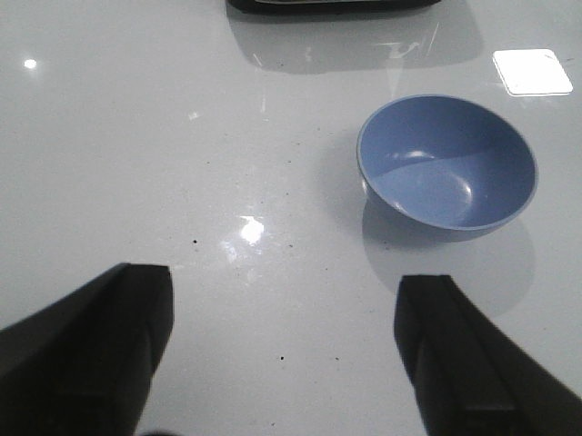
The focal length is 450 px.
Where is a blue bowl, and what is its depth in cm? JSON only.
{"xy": [449, 172], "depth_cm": 39.6}
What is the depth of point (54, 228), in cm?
37.0
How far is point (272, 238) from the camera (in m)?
0.363
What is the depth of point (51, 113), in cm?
44.4
